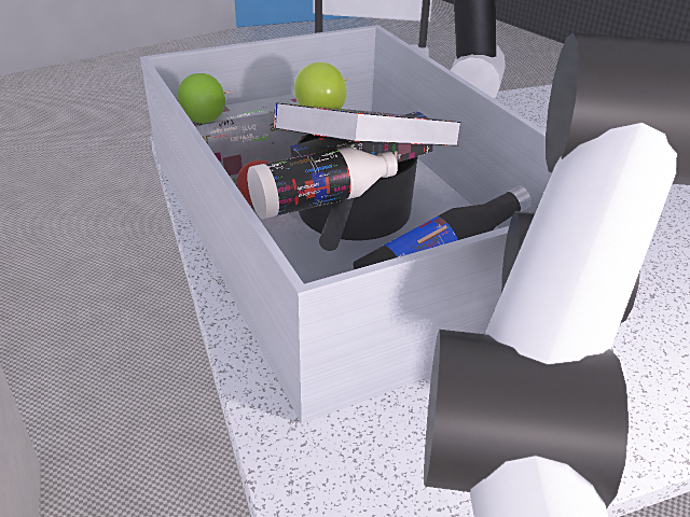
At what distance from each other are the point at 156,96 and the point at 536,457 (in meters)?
0.785

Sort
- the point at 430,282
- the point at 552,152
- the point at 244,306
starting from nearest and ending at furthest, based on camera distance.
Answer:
the point at 552,152, the point at 430,282, the point at 244,306

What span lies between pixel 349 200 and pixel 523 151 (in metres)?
0.240

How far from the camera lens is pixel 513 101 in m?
1.322

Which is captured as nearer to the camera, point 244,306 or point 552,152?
point 552,152

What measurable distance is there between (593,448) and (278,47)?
0.888 meters

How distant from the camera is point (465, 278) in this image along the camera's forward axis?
66.5cm

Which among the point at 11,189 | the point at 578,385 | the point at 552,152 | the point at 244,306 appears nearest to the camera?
the point at 578,385

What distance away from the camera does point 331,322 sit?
0.614 m

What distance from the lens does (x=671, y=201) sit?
103.4cm

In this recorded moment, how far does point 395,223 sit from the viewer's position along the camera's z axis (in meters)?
0.936

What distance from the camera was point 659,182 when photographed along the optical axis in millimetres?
397

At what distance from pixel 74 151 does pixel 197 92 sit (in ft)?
6.608

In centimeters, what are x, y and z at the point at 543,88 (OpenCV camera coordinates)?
(40.7, -34.7, 137.8)

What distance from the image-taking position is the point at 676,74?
0.393 m

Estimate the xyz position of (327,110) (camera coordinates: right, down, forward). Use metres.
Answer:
(-0.020, -0.164, 0.748)

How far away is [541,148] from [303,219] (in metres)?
0.337

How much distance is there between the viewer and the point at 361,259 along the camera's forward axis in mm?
783

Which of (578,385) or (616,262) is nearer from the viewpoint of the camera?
(578,385)

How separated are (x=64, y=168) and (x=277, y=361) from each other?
2198 mm

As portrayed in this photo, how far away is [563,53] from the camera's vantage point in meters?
0.450

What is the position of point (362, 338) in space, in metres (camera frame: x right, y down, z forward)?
(0.017, 0.077, 0.646)
